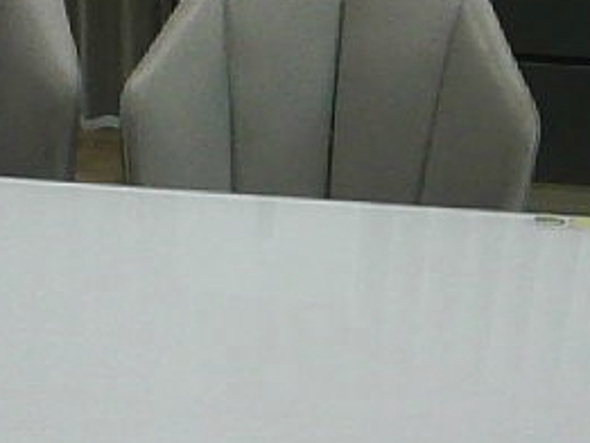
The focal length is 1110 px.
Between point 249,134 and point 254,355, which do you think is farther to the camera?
point 249,134

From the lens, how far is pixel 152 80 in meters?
1.254

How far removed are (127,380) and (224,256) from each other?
206 mm

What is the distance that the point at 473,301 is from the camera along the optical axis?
2.372 ft

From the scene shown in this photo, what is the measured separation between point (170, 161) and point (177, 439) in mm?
760

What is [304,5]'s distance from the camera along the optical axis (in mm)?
1338

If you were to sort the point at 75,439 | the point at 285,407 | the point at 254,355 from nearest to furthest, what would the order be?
the point at 75,439 → the point at 285,407 → the point at 254,355

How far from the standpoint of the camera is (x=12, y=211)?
0.843 m

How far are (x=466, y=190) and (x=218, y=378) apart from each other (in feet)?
2.349

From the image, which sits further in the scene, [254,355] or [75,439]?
[254,355]

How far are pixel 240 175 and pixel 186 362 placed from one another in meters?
0.728

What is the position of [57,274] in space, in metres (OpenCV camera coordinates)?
(-0.154, 0.035, 0.729)

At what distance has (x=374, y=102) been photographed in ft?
4.344

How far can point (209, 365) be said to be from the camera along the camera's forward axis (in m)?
0.612

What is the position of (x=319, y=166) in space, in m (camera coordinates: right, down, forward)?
(0.030, -0.066, 1.346)

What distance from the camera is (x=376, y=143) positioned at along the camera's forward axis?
132.4cm

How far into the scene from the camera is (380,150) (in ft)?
4.337

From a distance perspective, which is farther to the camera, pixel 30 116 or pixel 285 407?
pixel 30 116

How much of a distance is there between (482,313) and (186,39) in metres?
0.677

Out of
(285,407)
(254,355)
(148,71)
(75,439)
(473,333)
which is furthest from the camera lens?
(148,71)

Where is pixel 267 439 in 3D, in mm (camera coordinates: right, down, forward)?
(-13, 106, 536)

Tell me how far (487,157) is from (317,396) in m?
0.709

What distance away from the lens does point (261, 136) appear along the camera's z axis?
1.327m
